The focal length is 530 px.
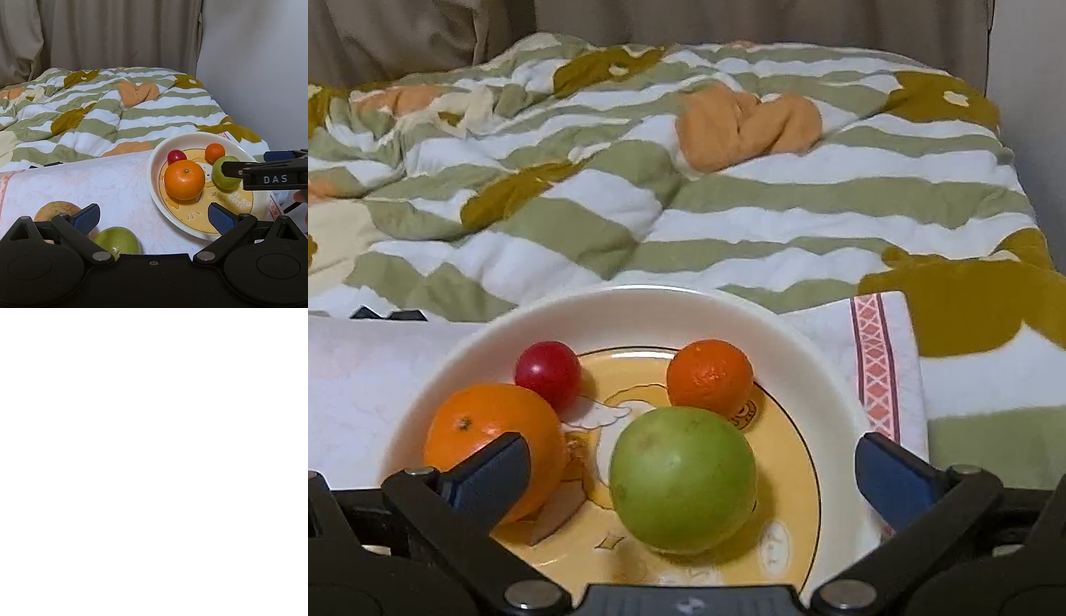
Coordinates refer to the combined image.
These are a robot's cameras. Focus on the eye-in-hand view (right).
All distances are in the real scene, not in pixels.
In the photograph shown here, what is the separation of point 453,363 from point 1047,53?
0.983m

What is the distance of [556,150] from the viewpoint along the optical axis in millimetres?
794

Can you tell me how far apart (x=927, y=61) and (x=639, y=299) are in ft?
4.053

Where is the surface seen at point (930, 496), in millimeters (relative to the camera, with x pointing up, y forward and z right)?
(-37, 93, 48)

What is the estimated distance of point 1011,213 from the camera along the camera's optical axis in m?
0.551

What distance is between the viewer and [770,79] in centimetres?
91.7

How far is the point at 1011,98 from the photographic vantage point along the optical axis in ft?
2.891

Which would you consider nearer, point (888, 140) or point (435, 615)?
point (435, 615)

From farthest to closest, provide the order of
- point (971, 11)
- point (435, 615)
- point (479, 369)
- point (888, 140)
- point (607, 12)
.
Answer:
1. point (607, 12)
2. point (971, 11)
3. point (888, 140)
4. point (479, 369)
5. point (435, 615)

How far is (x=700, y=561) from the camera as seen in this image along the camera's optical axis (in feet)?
0.605

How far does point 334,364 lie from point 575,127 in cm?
63.6

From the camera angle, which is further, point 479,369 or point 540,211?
point 540,211

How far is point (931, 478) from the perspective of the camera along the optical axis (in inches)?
3.72

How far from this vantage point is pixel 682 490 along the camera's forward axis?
0.163m

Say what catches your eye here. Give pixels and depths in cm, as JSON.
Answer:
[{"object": "plate", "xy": [825, 373], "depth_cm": 20.4}]

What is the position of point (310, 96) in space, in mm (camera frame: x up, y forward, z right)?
(471, 905, -835)

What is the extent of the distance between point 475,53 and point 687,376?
132.0 cm

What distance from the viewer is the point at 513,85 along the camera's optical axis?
3.179ft
